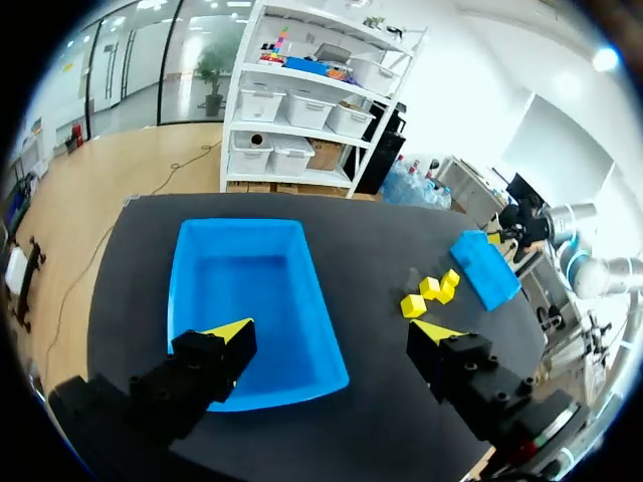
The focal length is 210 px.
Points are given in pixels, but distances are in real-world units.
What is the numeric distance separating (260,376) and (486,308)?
0.53 metres

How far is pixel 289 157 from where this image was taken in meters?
1.41

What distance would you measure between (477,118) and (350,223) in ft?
10.27

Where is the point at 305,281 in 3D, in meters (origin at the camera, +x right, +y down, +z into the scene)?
(-0.031, 0.045, 0.259)

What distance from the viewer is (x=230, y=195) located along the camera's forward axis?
0.39 metres

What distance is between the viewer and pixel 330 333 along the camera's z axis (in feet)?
0.67

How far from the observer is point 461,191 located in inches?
107.60

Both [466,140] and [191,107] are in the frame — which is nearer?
[191,107]

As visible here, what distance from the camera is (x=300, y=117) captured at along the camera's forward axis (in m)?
1.23

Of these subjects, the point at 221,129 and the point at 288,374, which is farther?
the point at 221,129

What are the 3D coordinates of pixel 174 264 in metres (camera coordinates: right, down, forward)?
(-0.176, 0.021, 0.190)

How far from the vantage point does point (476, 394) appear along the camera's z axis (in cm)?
4.3

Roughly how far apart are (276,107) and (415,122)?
65.83 inches

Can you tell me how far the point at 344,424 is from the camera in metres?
0.19

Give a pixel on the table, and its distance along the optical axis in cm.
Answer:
(383, 250), 43.7 cm

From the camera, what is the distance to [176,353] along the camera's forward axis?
0.201ft

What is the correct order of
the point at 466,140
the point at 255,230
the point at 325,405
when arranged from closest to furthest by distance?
the point at 325,405 < the point at 255,230 < the point at 466,140

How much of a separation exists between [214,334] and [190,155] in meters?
2.17
